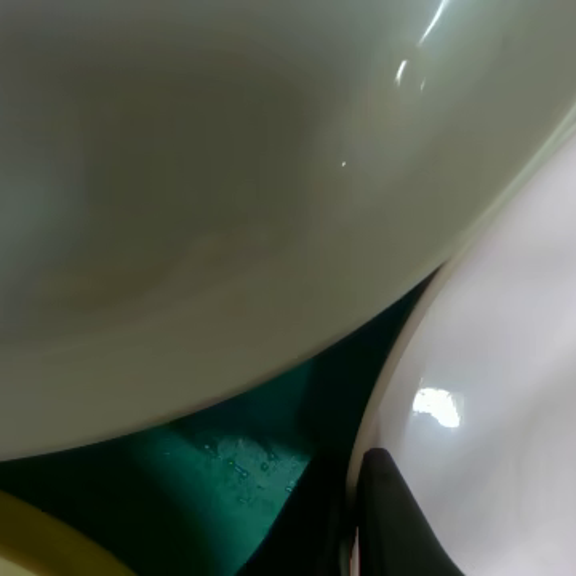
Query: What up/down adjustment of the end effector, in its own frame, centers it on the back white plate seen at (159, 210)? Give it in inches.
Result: You'd move 1.9 in up.
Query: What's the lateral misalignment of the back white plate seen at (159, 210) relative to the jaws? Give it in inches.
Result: My estimate is 1.2 in to the left.
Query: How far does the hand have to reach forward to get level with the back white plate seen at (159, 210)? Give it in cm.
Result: 0.8 cm from the fingertips.
